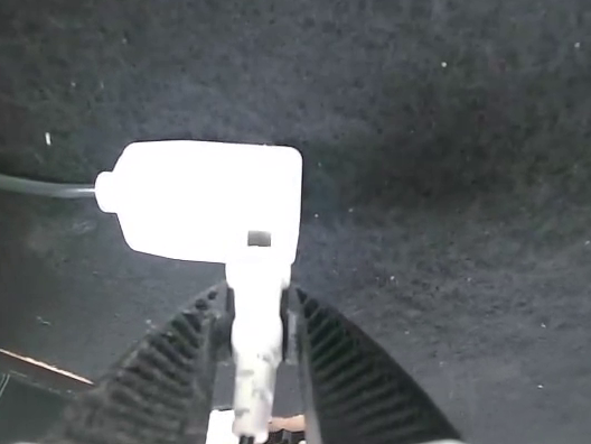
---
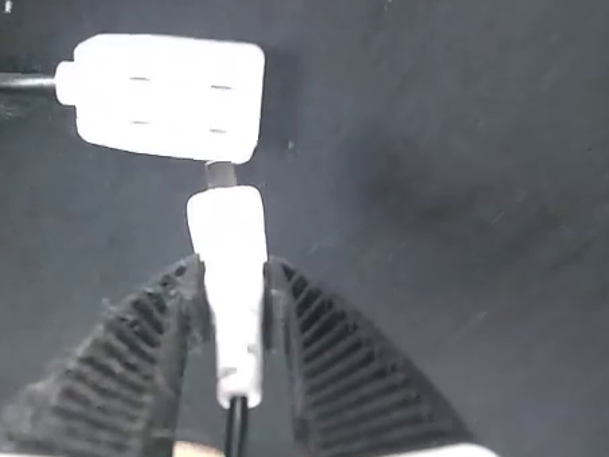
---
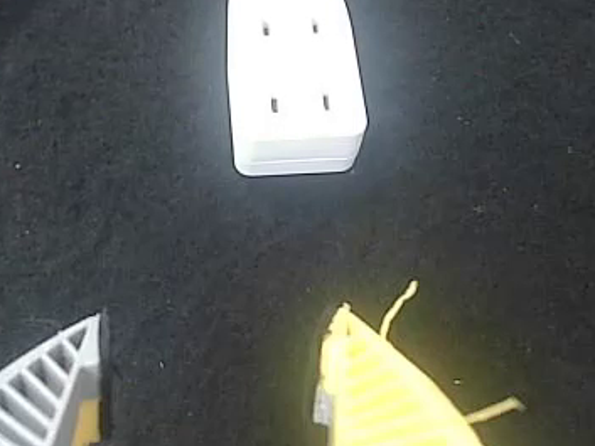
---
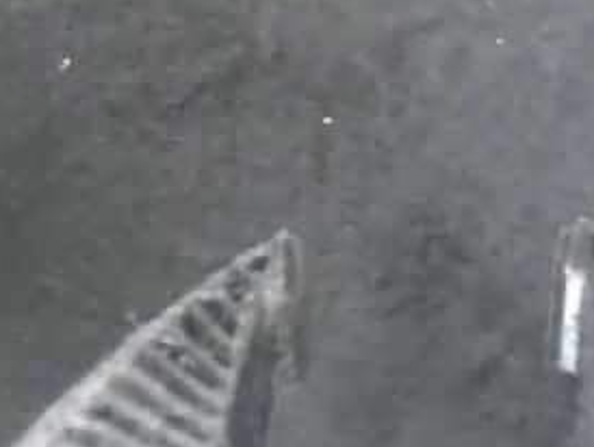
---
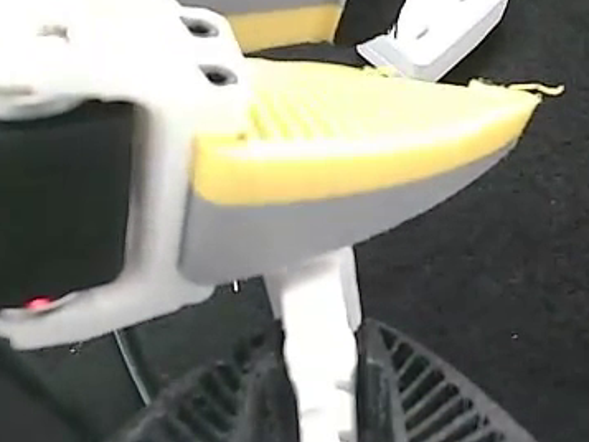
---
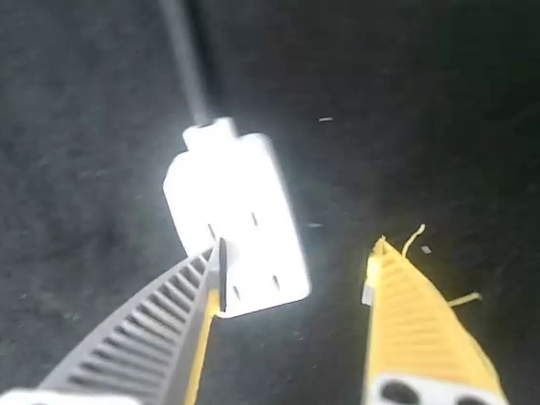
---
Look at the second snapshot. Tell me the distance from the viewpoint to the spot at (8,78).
169 millimetres
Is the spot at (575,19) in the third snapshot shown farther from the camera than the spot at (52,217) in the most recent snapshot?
Yes
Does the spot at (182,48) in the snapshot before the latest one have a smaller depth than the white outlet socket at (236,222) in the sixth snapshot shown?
Yes
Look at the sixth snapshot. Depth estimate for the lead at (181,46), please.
112 millimetres
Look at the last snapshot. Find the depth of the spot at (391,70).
122 millimetres
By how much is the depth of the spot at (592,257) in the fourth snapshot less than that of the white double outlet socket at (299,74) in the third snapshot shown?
53 millimetres
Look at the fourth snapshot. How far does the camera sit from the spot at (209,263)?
147 millimetres
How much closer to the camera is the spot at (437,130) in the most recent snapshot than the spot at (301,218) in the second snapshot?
60 millimetres
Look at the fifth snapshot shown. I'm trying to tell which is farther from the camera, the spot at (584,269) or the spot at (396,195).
The spot at (584,269)
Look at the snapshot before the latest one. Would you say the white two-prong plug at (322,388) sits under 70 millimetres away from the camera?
No
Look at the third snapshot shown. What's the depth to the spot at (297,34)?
184 millimetres
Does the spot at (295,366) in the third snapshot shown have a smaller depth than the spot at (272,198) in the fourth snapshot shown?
No
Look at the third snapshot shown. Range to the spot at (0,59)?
195 millimetres
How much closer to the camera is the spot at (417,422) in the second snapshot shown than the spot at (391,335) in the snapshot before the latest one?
32 millimetres
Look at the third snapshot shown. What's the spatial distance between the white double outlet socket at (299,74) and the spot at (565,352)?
89 millimetres
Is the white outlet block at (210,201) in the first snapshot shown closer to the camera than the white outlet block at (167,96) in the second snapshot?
Yes
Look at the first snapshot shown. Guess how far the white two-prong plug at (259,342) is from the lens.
121 millimetres
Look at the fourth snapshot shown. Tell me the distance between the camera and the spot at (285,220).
145 millimetres
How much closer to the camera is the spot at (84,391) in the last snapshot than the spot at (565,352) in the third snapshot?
112 millimetres
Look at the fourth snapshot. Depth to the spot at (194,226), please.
147 millimetres
